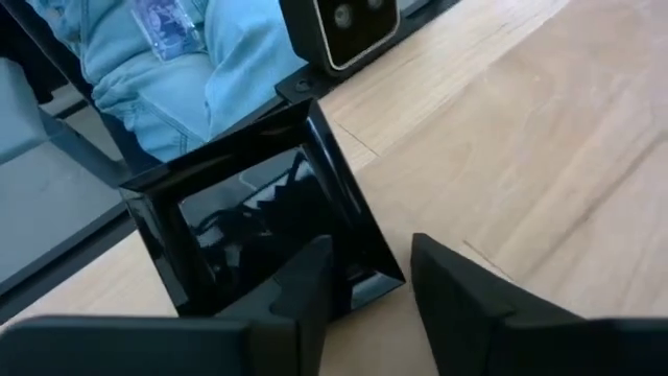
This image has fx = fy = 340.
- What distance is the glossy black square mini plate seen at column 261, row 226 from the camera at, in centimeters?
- about 10.7cm
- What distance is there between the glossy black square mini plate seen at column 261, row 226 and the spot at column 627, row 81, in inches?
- about 5.9in
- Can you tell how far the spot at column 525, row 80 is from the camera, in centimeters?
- about 14.1cm
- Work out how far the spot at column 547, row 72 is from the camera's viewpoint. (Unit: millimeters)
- about 141mm
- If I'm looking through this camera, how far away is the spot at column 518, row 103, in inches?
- about 5.3in
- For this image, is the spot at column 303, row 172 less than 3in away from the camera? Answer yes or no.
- no
